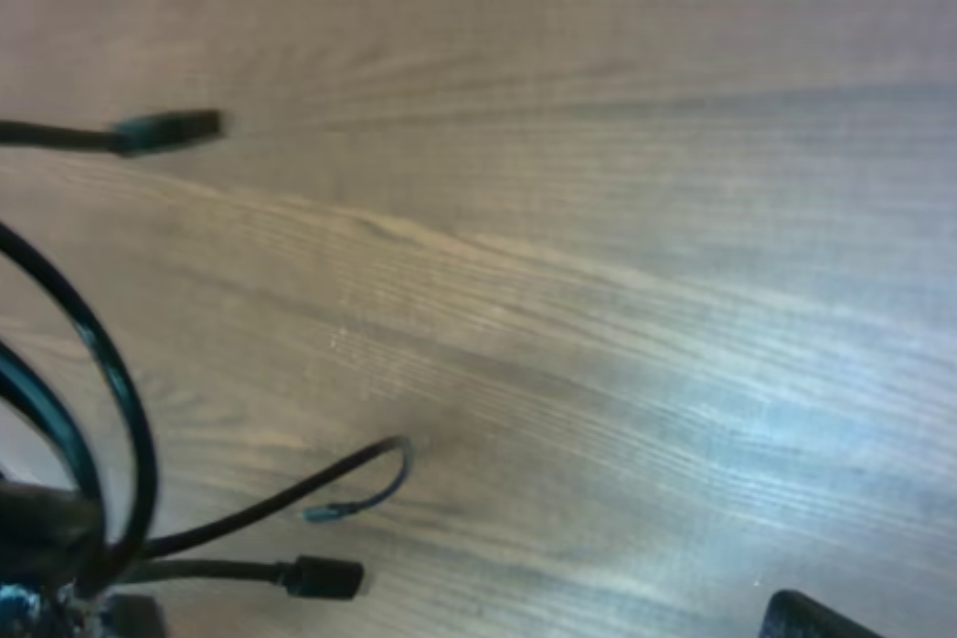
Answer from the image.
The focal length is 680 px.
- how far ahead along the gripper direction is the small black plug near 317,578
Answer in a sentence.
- Along the gripper's pointing direction, the small black plug near 317,578 lies ahead of the fingertips by 27 centimetres.
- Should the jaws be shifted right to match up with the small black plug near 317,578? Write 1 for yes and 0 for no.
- 0
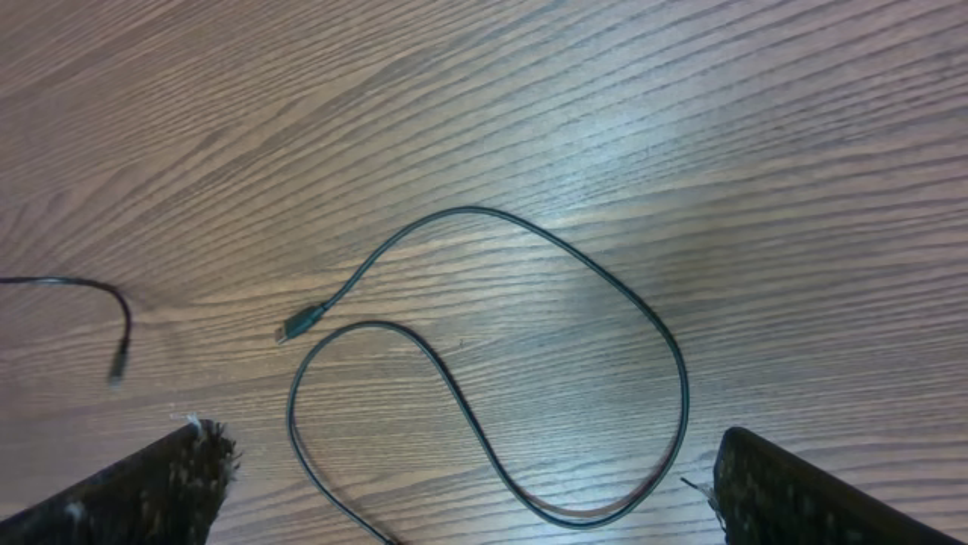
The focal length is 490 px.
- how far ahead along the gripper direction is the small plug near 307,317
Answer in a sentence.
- Along the gripper's pointing direction, the small plug near 307,317 lies ahead of the fingertips by 25 centimetres.
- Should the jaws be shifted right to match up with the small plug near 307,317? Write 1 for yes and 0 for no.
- 0
